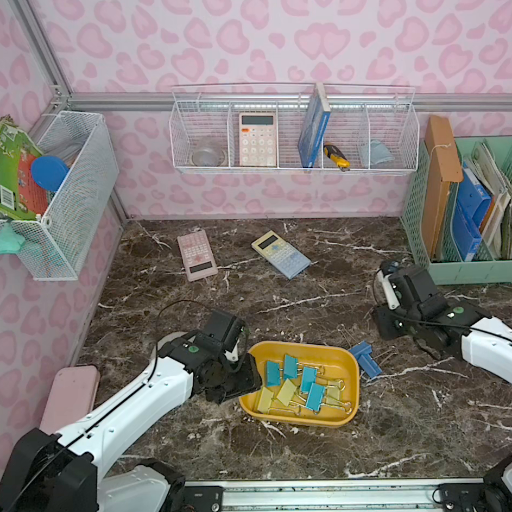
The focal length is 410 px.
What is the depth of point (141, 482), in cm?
59.6
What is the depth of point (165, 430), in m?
0.847
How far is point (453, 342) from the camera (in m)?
0.595
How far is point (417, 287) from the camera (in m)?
0.654
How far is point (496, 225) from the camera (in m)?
0.982
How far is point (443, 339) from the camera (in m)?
0.601
